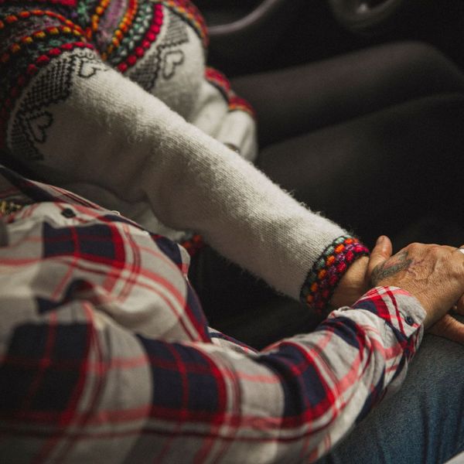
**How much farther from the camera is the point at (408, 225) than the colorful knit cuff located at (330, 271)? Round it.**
~0.21 m.

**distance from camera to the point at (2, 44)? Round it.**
~0.87 m.

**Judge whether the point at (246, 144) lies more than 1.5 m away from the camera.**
No.

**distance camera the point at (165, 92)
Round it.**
~0.99 m.

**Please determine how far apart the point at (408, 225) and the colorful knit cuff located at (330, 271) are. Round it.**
~0.26 m.

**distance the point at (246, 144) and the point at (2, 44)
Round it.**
~0.37 m.

